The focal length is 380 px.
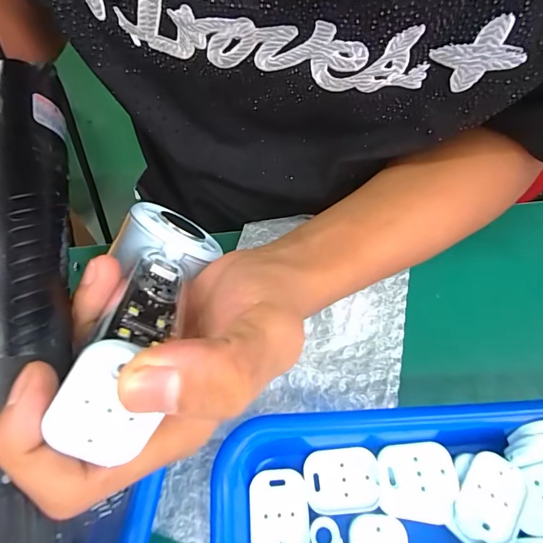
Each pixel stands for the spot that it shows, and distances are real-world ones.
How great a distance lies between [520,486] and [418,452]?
51 millimetres

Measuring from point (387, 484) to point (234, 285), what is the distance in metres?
0.139

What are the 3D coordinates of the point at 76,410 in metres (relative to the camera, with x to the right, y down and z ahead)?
(-0.056, 0.040, 0.110)

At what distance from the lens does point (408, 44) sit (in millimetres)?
167

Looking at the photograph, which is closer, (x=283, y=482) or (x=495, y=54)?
(x=495, y=54)

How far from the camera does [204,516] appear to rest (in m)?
0.199

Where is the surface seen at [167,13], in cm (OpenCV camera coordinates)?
(-5.0, -12.3, 18.2)

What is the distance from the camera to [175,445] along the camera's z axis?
13.4 centimetres

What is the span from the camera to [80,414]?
4.33 inches

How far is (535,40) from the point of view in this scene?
162mm

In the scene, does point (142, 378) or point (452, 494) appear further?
point (452, 494)

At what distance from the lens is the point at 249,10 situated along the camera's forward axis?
0.168 metres

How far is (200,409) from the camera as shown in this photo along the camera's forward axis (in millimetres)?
101

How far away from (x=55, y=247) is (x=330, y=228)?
0.424 ft

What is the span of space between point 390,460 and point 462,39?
208 mm

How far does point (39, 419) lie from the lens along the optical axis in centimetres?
10.8

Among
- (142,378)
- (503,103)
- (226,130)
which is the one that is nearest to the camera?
(142,378)

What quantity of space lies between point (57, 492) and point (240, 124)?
21.4cm

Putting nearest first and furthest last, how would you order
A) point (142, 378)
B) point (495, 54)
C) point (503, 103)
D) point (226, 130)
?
point (142, 378)
point (495, 54)
point (503, 103)
point (226, 130)

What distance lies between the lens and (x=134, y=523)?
17.4 cm

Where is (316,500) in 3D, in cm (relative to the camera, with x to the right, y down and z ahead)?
(2.3, 11.9, 19.8)

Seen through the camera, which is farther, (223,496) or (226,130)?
(226,130)
